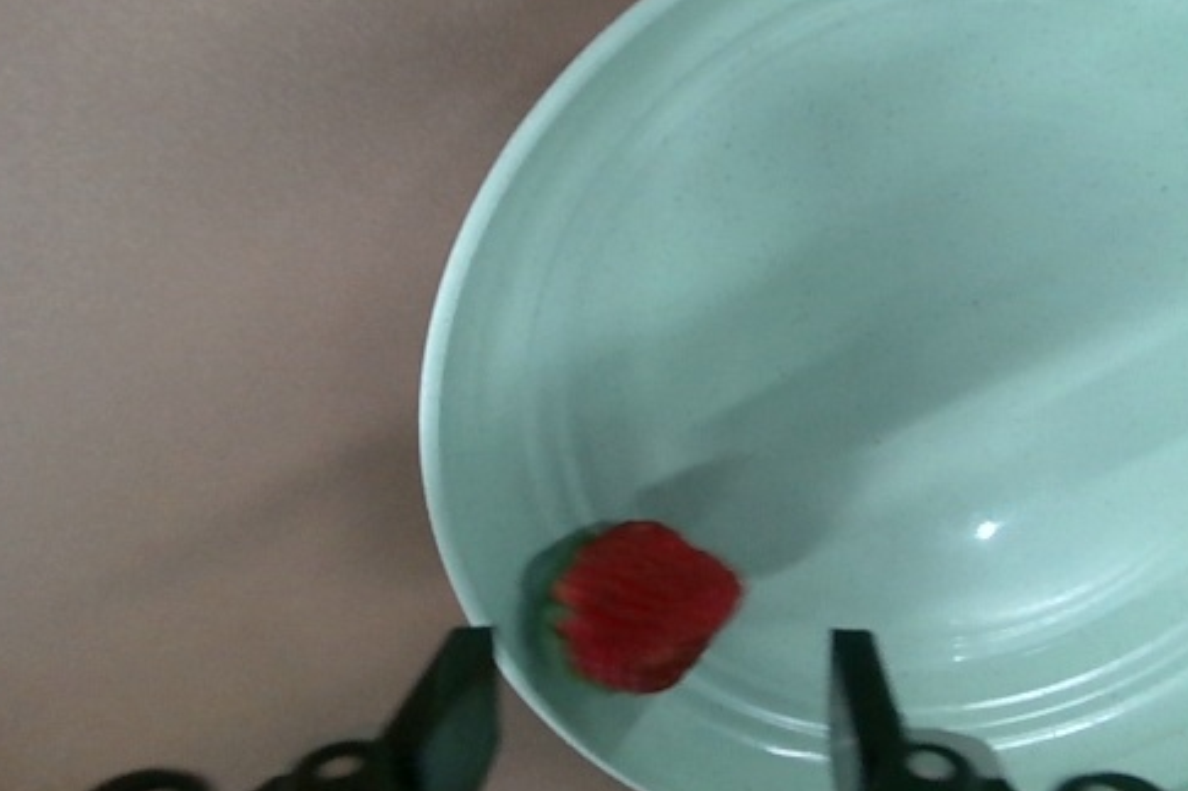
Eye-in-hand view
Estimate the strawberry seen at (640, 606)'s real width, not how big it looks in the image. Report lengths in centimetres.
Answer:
2.9
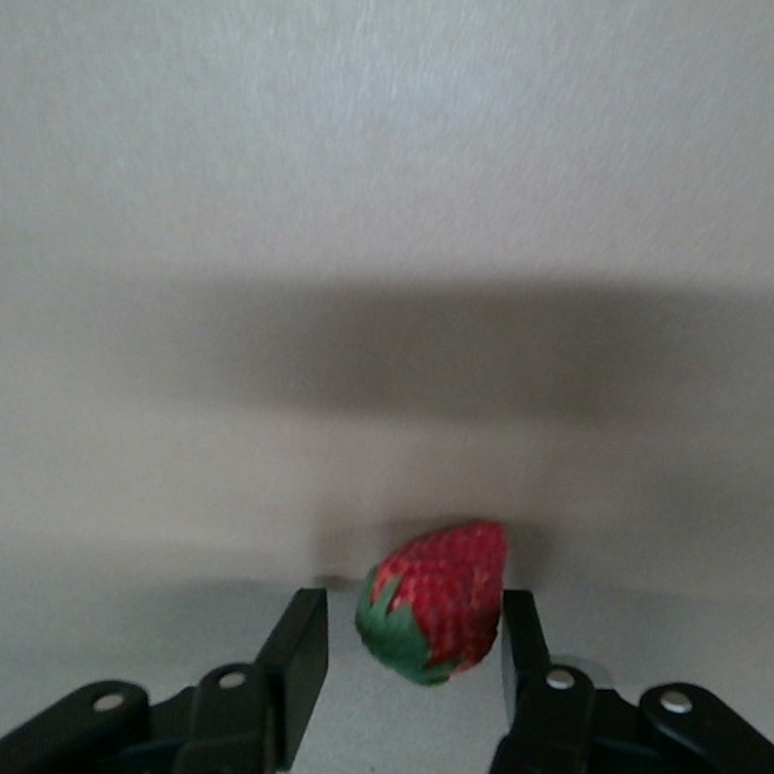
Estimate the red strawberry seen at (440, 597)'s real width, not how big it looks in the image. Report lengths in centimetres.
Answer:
3.0
